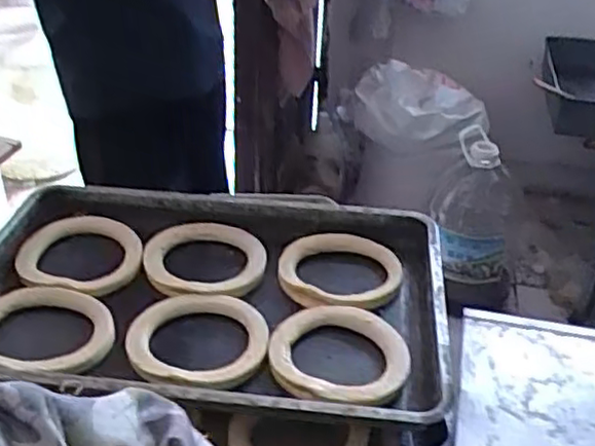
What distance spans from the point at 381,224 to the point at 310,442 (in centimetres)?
41.8

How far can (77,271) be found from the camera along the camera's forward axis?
40.64 inches

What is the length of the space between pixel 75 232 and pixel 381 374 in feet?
1.777

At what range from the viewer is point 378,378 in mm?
821

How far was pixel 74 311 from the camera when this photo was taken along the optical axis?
0.931m

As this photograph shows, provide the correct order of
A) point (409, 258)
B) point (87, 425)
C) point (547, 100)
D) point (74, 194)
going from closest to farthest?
point (87, 425) < point (409, 258) < point (74, 194) < point (547, 100)

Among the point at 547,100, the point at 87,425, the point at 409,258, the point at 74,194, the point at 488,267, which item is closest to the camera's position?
the point at 87,425

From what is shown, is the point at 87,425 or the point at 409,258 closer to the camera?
the point at 87,425

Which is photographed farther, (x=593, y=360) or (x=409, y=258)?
(x=409, y=258)

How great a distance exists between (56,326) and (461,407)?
0.534m

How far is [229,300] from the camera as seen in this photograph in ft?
3.111

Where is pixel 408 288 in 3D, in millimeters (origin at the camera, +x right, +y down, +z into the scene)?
(159, 93, 992)

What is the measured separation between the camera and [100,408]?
397 millimetres

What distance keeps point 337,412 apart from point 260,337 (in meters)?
0.184

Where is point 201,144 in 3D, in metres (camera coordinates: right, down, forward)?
(-0.218, -0.180, 1.600)

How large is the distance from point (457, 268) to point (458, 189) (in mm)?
400

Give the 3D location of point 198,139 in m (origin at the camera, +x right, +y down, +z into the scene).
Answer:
(-0.225, -0.191, 1.598)

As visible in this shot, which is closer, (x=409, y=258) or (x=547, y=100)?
(x=409, y=258)

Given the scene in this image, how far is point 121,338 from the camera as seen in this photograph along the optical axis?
2.902 feet

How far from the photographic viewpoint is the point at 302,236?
1.099 meters

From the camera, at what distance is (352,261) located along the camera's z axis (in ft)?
3.513

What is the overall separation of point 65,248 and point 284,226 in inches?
13.11

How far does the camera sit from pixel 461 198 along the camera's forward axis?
2.615 metres
